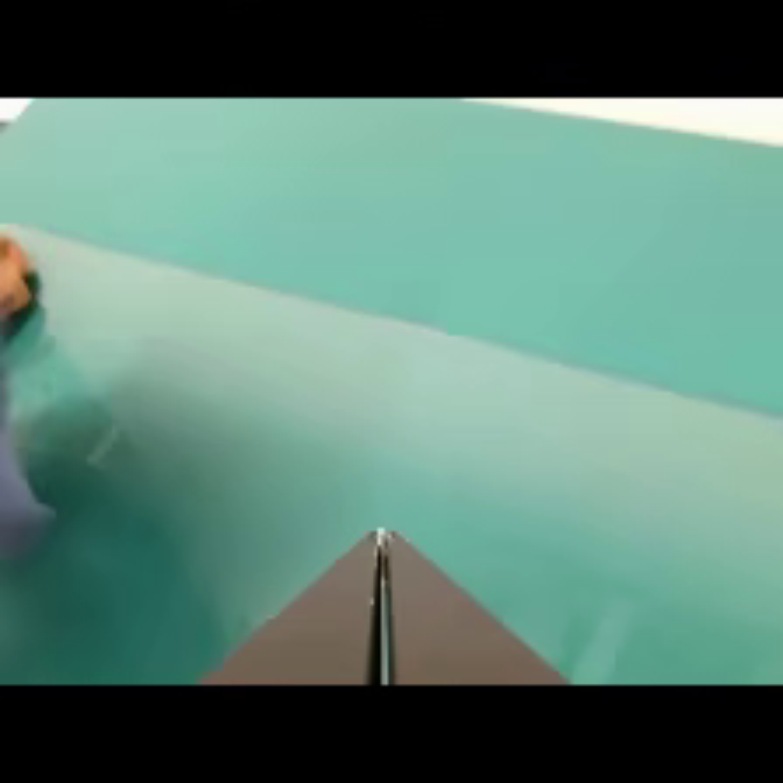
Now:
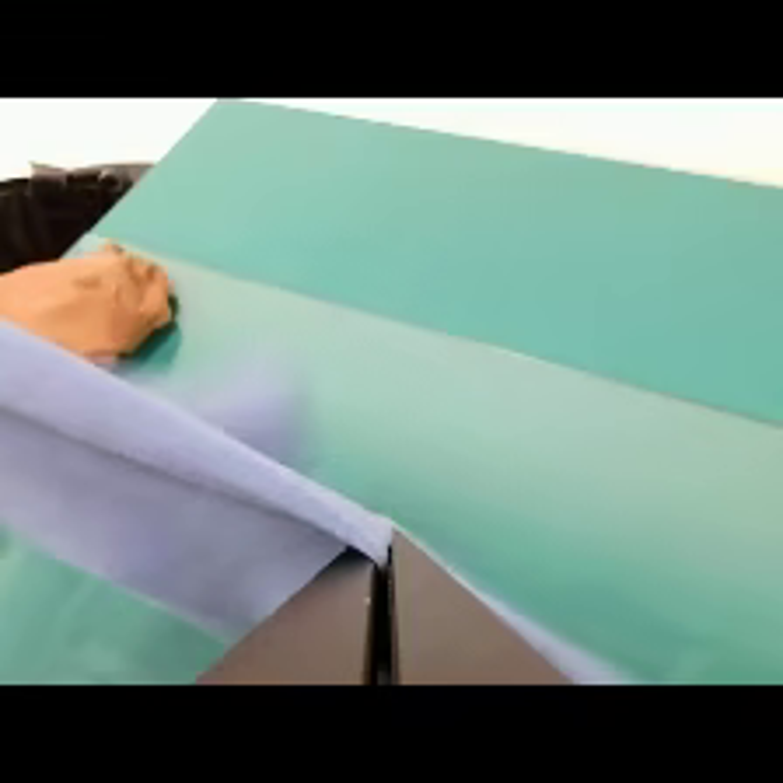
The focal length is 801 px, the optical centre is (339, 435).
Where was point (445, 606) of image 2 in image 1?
on the gripper
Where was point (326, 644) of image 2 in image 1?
on the gripper
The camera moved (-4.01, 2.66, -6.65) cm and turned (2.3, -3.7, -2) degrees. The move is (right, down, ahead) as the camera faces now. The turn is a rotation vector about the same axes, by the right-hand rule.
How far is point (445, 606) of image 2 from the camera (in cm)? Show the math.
Match in image 1: it moves with the camera, so can't triangulate
Depth ≈ 12.9 cm
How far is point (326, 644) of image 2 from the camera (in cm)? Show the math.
Match in image 1: it moves with the camera, so can't triangulate
Depth ≈ 11.4 cm
